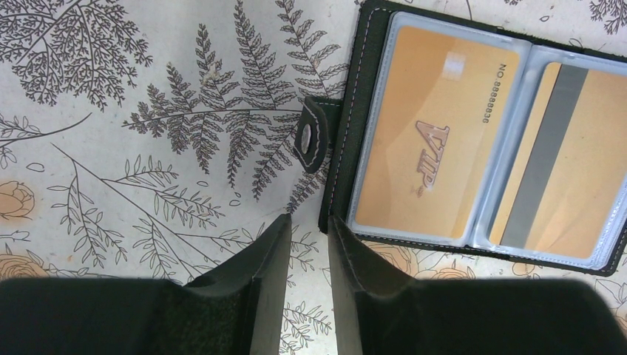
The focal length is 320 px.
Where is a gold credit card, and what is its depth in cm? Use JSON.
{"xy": [451, 74], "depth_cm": 13.1}
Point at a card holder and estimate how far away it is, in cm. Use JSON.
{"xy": [478, 168], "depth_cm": 14.3}
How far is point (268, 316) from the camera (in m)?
0.082
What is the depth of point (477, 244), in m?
0.154
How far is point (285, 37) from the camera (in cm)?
13.1
